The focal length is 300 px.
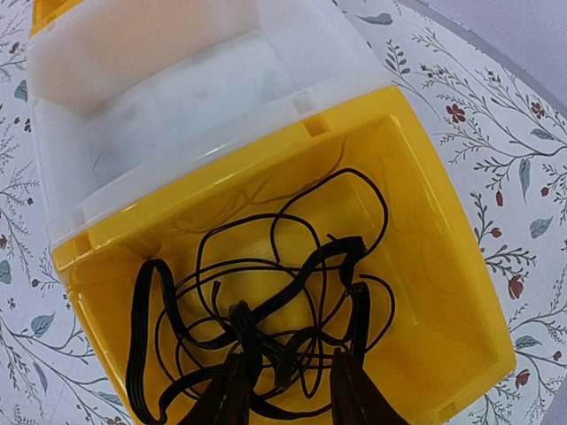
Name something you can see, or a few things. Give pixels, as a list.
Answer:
- end yellow bin (442, 292)

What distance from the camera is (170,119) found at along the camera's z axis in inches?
6.91

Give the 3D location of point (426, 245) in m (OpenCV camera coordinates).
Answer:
(0.057, 0.014, 0.111)

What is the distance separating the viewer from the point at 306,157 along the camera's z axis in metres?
0.102

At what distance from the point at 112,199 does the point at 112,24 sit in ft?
0.356

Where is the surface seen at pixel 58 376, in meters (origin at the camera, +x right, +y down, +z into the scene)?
(-0.166, 0.121, 0.154)

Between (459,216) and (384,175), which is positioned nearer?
(459,216)

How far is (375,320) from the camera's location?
0.156 metres

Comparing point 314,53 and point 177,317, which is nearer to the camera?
point 314,53

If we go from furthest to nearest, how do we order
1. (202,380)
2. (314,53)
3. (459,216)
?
(202,380) → (314,53) → (459,216)

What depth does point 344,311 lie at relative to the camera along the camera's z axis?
0.521ft

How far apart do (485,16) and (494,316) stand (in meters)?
0.247

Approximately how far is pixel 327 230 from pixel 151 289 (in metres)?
0.107

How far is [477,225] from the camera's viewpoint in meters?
0.167

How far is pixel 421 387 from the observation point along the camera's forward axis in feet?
0.322

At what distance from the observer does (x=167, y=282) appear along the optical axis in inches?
6.08

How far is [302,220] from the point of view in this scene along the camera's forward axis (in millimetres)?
165

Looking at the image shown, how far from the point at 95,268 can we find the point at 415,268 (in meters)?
0.142
